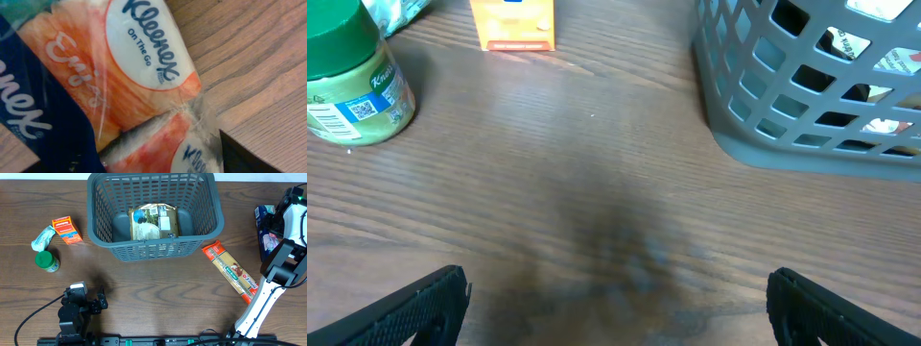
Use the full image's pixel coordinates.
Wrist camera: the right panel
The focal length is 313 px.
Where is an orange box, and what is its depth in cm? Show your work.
Position in the image: (511, 22)
Opposite edges: (476, 25), (554, 25)
Apparent span = 554 − 476 = 78 px
True span ≈ 6.6 cm
Depth = focal length × true span / apparent span = 313 × 6.6 / 78 = 26.5 cm
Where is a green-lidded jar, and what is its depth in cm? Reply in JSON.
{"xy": [350, 82], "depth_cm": 18.0}
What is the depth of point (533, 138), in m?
0.242
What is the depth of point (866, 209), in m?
0.251
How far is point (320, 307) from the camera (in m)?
0.163
